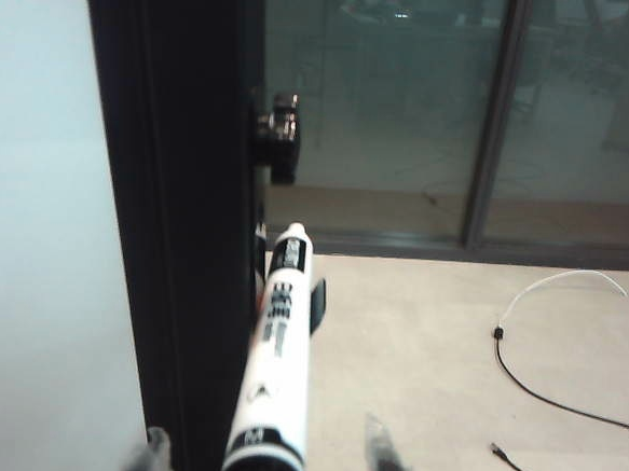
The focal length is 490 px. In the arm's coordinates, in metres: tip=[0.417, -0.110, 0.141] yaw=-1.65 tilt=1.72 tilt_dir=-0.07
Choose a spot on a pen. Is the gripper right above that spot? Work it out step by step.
Pen: pixel (274, 377)
Where the gripper would land: (268, 447)
Offset right in the picture ≈ 0.000 m
Offset up in the picture ≈ 0.013 m
Picture right, in the arm's axes = (cos(yaw), sin(yaw)) = (cos(-1.65), sin(-1.65)) = (-0.079, -0.997)
Picture up, in the arm's axes = (-sin(yaw), cos(yaw)) = (0.997, -0.079)
Move = offset right · picture right + offset up · picture up = 0.000 · (-0.079, -0.997) + 0.013 · (0.997, -0.079) = (0.013, -0.001) m
Target = tip + move = (0.417, -0.110) + (0.013, -0.001) = (0.430, -0.111) m
Length of the move = √(0.013² + (-0.001)²) = 0.013 m
Lined up (within 0.02 m)? 0.013 < 0.02, so yes
